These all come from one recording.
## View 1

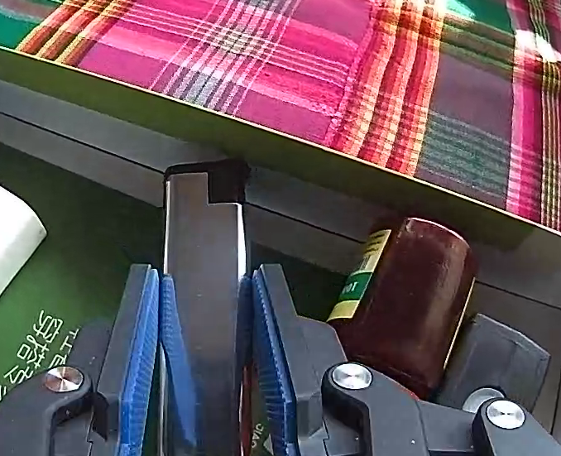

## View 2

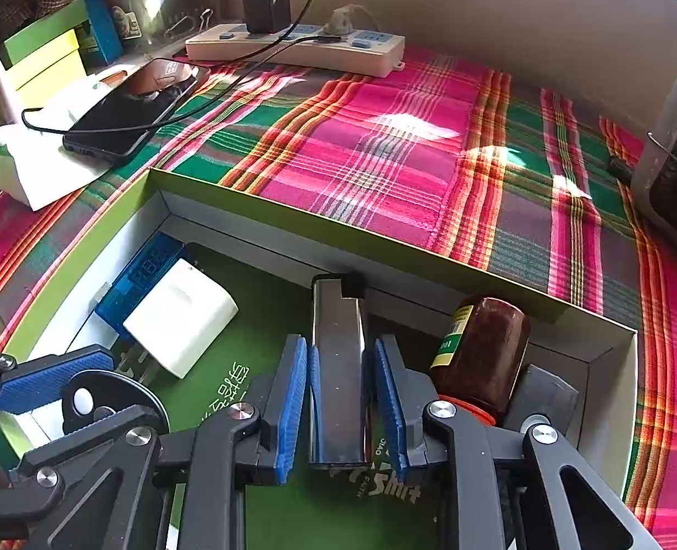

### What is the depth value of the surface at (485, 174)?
7.9 in.

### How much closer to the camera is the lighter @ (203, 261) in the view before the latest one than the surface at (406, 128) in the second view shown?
3.9 in.

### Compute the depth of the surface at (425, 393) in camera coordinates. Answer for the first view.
4.3 in.

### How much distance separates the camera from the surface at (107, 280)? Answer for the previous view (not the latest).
5.3 in.

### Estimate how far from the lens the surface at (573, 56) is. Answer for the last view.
10.2 in.

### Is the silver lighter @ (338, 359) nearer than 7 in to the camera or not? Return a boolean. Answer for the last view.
True

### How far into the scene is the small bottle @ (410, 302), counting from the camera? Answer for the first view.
4.4 in.

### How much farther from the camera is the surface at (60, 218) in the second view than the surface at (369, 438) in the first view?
4.4 in.

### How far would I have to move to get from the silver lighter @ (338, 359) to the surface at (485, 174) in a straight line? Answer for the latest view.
6.1 in.

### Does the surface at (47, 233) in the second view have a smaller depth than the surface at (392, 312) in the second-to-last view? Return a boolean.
False

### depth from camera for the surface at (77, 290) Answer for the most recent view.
5.1 in.

